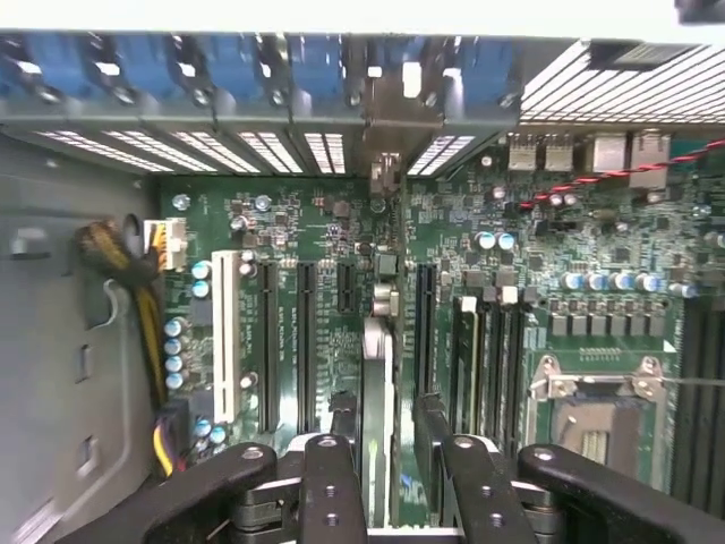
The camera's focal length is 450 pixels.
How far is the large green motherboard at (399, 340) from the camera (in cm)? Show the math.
Actual span ≈ 26.6 cm
Opposite edges: (181, 362), (681, 313)
Span in pixels = √((681 - 181)² + (362 - 313)²) = 502 px
Depth = focal length · actual span / span in pixels = 450 · 26.6 / 502 = 23.8 cm
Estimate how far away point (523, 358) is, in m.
0.237
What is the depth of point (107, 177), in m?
0.188
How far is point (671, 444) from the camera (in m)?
0.241
